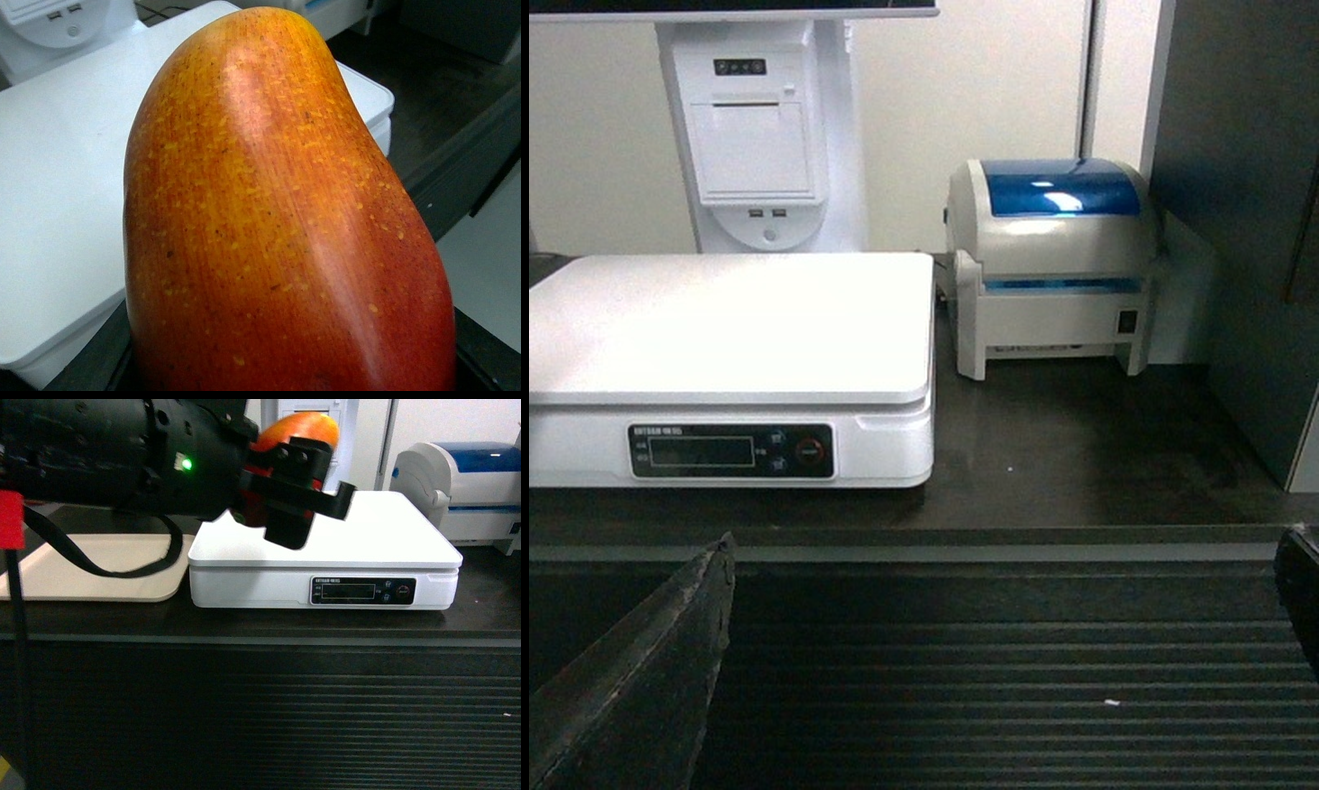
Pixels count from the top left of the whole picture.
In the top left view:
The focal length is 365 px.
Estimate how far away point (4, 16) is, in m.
0.367
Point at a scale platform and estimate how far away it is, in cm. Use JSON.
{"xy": [35, 190], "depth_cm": 27.9}
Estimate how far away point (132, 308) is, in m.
0.069
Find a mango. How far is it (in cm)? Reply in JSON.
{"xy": [278, 225], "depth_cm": 5.9}
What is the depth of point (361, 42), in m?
0.523
